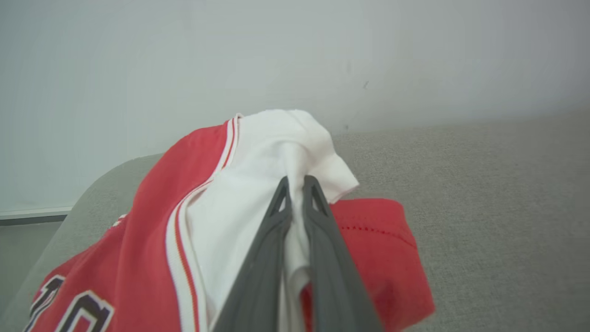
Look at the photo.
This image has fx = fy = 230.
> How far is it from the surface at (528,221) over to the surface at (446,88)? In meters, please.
Around 0.297m.
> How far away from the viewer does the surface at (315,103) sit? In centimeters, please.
Around 40.8cm.
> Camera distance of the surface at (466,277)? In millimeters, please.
Around 172mm.
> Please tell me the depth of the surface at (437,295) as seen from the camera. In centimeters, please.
Around 16.6cm.
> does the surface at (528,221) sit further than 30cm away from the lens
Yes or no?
No.
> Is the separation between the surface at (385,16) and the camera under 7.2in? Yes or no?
No.
